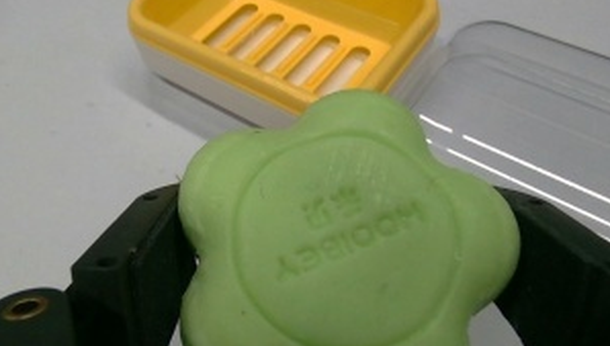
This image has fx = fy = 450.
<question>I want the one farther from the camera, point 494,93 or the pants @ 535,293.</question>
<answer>No pants in this image</answer>
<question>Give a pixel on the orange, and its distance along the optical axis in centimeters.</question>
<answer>Can't see any orange</answer>
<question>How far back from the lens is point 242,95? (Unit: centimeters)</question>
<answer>18.8 cm</answer>
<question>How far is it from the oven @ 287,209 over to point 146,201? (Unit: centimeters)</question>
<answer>Not visible</answer>
